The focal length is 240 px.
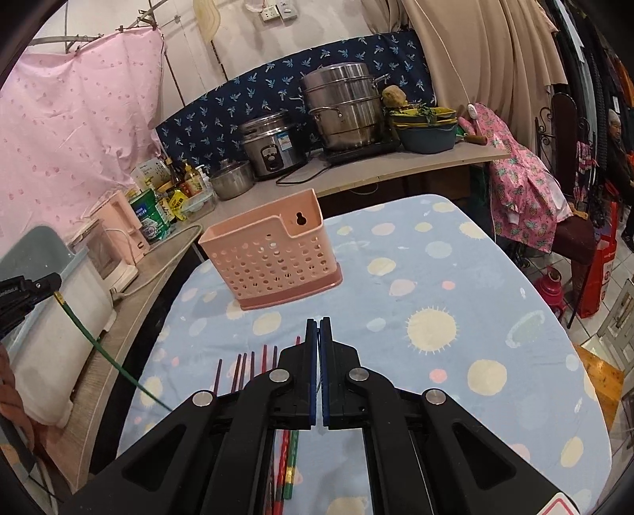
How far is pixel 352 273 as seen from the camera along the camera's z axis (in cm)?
40.3

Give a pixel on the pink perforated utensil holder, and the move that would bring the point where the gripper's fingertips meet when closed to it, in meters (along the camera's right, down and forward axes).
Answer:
(274, 258), offset (-0.066, -0.048, 0.225)

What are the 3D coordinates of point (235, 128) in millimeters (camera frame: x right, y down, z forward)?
(-425, -700, 1058)

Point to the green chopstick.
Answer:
(107, 356)

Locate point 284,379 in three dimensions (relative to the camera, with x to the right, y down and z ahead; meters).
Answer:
(-0.011, 0.037, 0.074)

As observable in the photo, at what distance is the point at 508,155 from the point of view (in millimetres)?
583

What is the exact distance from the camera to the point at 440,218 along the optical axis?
44.7cm

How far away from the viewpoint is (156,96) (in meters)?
0.882

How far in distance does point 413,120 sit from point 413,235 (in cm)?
47.8

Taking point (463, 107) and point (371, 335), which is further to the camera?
point (463, 107)

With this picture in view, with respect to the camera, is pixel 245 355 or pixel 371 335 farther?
pixel 245 355

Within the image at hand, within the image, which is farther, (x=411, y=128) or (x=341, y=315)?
(x=411, y=128)

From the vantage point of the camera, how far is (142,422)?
10.38 inches

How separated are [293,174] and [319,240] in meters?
0.660

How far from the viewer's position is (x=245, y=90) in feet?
3.043

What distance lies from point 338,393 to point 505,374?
237mm

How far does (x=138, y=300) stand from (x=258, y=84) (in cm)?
106.1

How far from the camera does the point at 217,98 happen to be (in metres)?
0.936

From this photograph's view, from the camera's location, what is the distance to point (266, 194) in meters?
0.811
